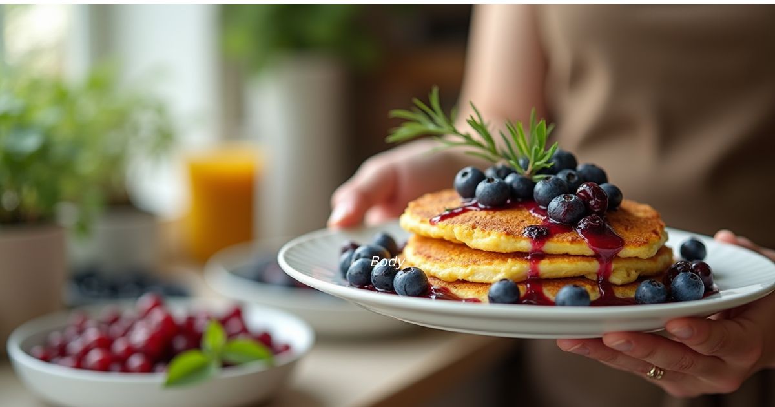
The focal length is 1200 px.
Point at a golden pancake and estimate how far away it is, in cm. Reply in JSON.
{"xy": [519, 263], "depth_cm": 56.6}
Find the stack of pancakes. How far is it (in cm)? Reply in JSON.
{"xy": [516, 256], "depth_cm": 57.2}
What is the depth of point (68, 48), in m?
1.14
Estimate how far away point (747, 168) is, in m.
0.76
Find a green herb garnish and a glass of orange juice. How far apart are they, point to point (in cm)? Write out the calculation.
Green herb garnish: pixel (484, 140), depth ≈ 63.7 cm
Glass of orange juice: pixel (221, 198), depth ≈ 110.2 cm
Offset across the image ≈ 20.6 cm
Depth offset = 110.2 - 63.7 = 46.5 cm
Total distance = √(offset across the image² + depth offset²) = √(20.6² + 46.5²) = 50.9 cm
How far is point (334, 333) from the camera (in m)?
0.84
